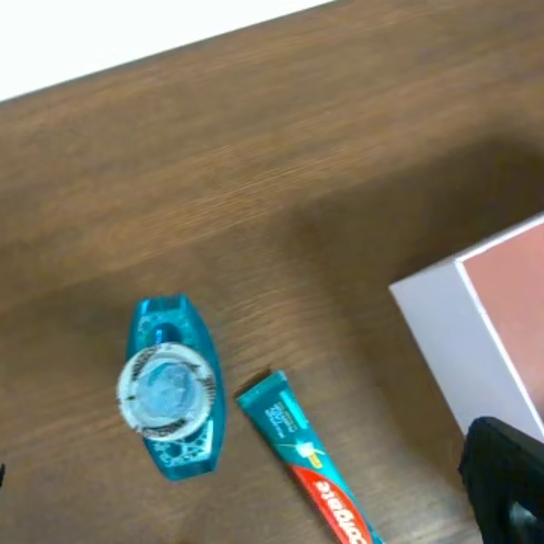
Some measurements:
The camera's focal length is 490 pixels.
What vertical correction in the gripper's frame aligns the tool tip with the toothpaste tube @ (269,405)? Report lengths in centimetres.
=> You'd move 14.7 cm down.
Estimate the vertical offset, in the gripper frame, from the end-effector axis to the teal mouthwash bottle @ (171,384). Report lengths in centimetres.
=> Move 3.0 cm down.
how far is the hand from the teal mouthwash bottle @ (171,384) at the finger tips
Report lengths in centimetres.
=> Roughly 6.6 cm.
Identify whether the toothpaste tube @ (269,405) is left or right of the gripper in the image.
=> Right!
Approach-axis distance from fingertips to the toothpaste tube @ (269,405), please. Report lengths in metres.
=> Around 0.179 m forward.
